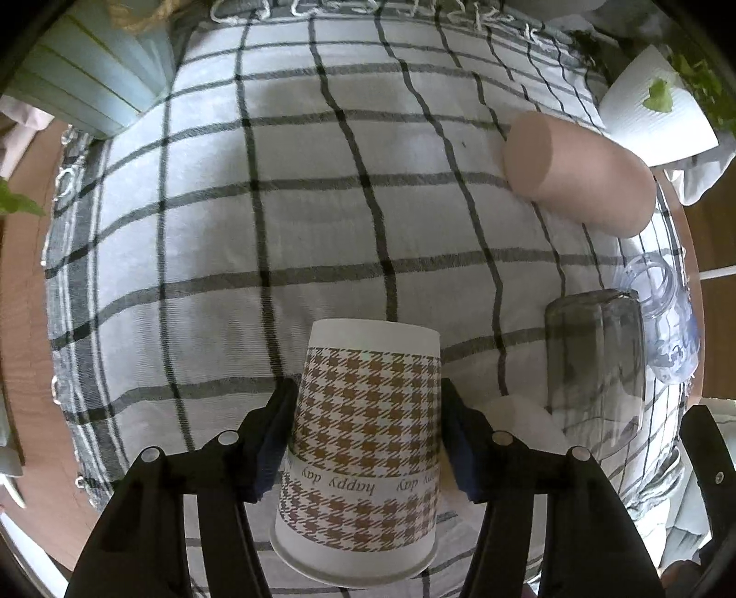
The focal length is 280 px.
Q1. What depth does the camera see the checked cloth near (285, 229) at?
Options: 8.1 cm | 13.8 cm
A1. 13.8 cm

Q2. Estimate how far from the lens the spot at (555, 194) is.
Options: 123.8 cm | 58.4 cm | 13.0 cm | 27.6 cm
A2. 13.0 cm

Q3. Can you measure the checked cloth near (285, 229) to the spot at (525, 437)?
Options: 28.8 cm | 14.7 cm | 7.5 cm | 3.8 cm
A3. 14.7 cm

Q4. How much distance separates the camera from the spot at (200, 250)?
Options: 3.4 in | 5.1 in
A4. 5.1 in

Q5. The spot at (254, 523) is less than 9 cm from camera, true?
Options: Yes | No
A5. No

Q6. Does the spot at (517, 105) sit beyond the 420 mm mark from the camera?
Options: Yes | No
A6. No

